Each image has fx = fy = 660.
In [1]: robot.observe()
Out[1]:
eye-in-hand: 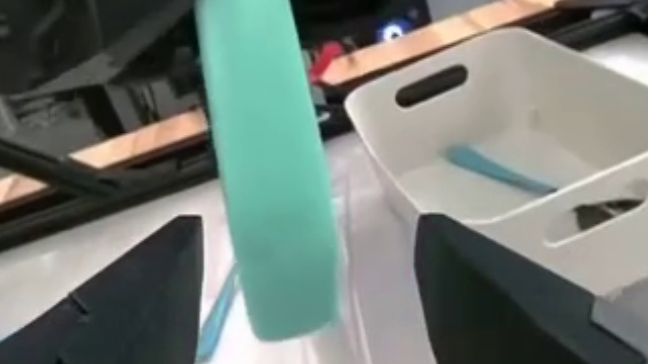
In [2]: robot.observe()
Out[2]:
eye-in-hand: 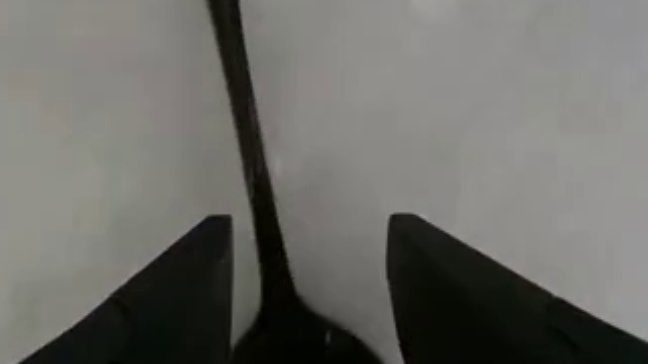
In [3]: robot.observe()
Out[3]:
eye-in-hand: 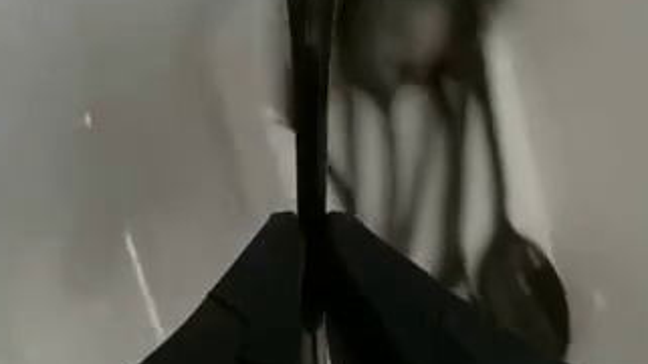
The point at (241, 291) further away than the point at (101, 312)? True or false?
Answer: false
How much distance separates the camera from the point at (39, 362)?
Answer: 0.208 m
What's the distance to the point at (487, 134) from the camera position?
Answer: 0.269 m
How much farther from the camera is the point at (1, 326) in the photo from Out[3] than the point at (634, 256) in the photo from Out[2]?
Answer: 0.065 m
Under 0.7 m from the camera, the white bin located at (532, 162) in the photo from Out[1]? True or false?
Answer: true
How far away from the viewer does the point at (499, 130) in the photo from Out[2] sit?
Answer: 0.137 m
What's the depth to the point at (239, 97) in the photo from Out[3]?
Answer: 0.230 m
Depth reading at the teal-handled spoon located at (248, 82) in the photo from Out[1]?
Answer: 0.111 m
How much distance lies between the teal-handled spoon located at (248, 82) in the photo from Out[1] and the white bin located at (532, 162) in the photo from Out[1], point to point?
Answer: 0.400 m
